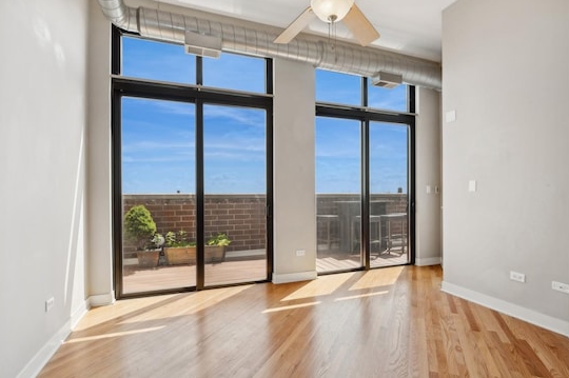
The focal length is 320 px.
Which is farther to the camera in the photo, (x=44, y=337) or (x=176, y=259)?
(x=176, y=259)

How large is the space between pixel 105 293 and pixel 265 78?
328 cm

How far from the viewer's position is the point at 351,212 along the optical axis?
5.01 meters

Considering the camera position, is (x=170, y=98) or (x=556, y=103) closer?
(x=556, y=103)

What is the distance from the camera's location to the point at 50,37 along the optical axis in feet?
8.18

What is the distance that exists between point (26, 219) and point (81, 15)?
89.4 inches

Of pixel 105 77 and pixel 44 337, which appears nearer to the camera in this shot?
pixel 44 337

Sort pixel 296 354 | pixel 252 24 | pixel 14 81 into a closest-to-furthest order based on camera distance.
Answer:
pixel 14 81 → pixel 296 354 → pixel 252 24

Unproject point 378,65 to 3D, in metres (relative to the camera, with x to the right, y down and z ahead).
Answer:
(1.27, -1.66, 4.36)

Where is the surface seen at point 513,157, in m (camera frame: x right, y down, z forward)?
(2.32, -0.32, 3.21)

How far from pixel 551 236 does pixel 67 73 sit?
457cm

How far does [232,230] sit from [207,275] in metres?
0.66

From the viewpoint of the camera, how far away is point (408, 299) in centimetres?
361

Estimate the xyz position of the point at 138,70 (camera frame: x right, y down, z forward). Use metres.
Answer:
(-1.70, -1.38, 3.80)

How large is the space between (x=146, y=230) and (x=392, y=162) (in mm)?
3855

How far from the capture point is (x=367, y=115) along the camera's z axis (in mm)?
5072

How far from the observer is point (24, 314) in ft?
6.66

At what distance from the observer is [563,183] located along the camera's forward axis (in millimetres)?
2778

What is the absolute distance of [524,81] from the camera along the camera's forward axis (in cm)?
313

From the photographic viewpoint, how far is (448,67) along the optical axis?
13.2 ft

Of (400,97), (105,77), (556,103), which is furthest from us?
(400,97)

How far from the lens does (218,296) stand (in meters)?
3.75

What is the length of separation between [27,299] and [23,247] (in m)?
0.35
